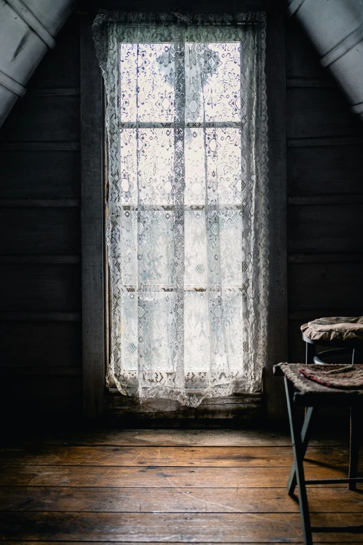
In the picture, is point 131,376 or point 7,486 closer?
point 7,486

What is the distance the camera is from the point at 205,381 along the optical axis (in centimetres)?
275

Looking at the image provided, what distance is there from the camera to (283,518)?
1889 millimetres

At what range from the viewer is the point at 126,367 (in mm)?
2801

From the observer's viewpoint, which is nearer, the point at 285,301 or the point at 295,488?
the point at 295,488

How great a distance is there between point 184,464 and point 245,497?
16.5 inches

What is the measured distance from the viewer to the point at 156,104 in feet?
8.82

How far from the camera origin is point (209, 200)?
106 inches

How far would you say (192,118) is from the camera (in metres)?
2.68

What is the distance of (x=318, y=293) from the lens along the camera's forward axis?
2816mm

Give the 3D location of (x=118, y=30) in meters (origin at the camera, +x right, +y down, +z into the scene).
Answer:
(-0.36, -1.39, 2.69)

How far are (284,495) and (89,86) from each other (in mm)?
2407

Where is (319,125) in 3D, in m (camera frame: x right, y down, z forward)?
(0.82, -0.87, 2.78)

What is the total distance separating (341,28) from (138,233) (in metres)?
1.50

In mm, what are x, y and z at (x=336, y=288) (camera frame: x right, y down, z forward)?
(931, 96, 2814)

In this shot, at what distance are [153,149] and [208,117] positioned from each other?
0.37 m

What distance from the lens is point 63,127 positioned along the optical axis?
2.81m

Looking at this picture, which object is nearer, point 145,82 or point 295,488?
point 295,488

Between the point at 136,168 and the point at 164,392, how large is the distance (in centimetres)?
131

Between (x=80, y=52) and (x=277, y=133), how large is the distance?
126 centimetres

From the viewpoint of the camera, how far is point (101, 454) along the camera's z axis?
97.5 inches
